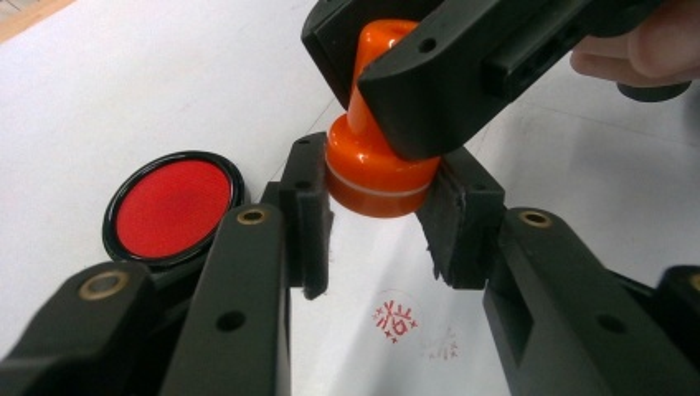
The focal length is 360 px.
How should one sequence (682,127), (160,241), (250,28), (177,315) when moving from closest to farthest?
(177,315) < (160,241) < (682,127) < (250,28)

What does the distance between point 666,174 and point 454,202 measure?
0.160 meters

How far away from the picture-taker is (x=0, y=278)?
172 millimetres

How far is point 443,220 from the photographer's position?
8.8 cm

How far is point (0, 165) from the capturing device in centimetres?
21.6

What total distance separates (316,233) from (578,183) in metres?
0.156

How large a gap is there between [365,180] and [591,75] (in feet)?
0.381

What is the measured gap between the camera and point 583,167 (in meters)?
0.180

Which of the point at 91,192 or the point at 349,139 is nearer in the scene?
the point at 349,139

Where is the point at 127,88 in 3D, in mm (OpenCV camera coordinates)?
(-156, -77, 249)

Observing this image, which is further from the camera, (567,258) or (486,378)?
(486,378)

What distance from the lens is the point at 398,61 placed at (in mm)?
56

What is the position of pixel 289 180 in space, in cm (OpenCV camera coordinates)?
(-1.3, -0.4, 7.8)

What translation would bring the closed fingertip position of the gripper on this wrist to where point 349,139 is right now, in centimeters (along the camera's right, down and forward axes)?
(-0.5, -0.8, -2.9)

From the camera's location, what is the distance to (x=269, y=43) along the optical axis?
26.5 cm

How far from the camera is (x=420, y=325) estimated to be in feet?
0.469

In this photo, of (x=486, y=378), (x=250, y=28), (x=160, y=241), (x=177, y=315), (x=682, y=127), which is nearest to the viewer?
(x=177, y=315)

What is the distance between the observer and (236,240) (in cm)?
6.6

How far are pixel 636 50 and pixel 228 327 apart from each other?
0.305ft

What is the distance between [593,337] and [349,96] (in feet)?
0.207

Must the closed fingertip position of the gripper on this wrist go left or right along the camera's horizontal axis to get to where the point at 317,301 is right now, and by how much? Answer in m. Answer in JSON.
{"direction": "left", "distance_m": 0.018}

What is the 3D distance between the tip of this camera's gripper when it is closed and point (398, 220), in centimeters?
6.8

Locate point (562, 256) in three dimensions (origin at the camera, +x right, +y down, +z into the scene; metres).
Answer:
(0.039, 0.011, 0.065)

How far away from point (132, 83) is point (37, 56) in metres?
0.105

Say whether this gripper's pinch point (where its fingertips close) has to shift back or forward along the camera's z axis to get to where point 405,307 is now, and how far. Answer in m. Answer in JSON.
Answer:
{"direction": "forward", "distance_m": 0.040}

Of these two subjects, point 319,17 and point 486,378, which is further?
point 486,378

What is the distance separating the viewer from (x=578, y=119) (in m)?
0.199
